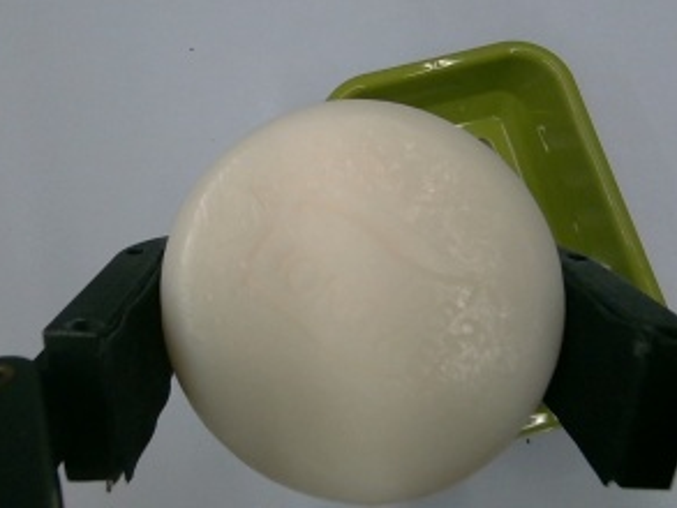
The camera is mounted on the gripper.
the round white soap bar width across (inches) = 2.3
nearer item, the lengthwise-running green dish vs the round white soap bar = round white soap bar
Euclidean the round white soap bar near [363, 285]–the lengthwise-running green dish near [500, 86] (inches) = 6.0
